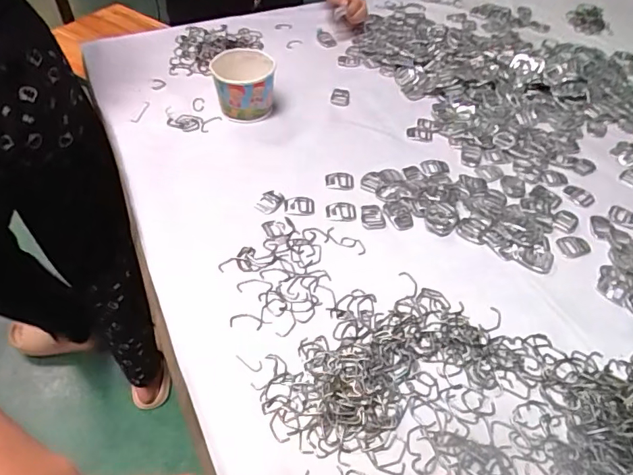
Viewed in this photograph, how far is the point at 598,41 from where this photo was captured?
3.330 ft

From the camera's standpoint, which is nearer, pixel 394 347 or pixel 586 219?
pixel 394 347

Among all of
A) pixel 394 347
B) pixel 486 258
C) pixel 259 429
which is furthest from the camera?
pixel 486 258

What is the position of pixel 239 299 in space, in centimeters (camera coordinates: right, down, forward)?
(-8.3, 6.8, 52.1)

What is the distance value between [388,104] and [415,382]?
48.6 centimetres

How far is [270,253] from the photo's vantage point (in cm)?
56.4

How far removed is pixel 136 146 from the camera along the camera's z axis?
0.68 meters

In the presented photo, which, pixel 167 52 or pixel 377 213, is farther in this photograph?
pixel 167 52

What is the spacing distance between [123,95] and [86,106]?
71 mm

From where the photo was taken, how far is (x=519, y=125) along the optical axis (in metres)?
0.76

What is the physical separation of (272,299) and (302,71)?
0.48 metres

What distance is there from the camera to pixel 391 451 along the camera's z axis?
0.42 meters

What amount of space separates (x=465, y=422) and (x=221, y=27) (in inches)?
31.91

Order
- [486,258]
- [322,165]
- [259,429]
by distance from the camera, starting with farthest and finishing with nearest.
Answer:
[322,165]
[486,258]
[259,429]

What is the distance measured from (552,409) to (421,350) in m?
0.13

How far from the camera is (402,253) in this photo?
57.6 cm

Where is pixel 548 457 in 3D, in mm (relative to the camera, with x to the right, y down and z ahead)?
(207, 196, 427)

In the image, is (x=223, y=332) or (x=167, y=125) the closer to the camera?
(x=223, y=332)

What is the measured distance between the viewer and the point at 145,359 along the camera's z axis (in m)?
1.07

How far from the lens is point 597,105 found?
79.5 cm

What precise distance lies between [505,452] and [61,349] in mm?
1161

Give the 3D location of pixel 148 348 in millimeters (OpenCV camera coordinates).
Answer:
(-370, 244, 1052)

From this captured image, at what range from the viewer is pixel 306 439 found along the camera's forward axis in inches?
16.87
